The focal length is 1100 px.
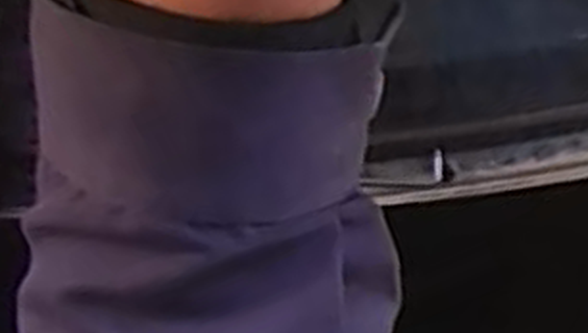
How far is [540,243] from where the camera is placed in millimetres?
1487

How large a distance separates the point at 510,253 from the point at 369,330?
4.009ft

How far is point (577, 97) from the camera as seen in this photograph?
0.76 meters

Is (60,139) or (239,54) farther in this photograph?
(60,139)

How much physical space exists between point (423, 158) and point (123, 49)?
0.54 meters

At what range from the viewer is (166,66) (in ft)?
0.85

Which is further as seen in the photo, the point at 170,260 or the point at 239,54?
the point at 170,260

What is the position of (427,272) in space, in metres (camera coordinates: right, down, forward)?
(0.184, 0.146, 1.505)

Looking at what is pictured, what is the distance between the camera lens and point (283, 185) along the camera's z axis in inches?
11.02

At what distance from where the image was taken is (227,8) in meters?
0.26

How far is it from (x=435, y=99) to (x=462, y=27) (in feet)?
0.17

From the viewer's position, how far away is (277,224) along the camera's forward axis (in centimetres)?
28.5

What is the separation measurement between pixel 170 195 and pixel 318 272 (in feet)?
0.15

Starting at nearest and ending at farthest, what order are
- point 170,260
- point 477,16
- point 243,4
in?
point 243,4
point 170,260
point 477,16

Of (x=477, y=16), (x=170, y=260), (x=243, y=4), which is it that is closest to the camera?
(x=243, y=4)

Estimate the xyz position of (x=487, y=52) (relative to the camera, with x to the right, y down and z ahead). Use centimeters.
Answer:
(13.3, -7.8, 74.7)

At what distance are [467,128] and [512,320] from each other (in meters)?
0.82

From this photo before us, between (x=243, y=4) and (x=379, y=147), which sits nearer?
(x=243, y=4)

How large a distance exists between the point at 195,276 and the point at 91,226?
31 millimetres

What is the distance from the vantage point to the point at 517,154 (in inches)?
30.95

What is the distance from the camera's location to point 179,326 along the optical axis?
293 millimetres

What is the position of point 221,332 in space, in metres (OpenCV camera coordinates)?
(-0.019, 0.043, 0.290)

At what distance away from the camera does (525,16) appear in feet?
2.46
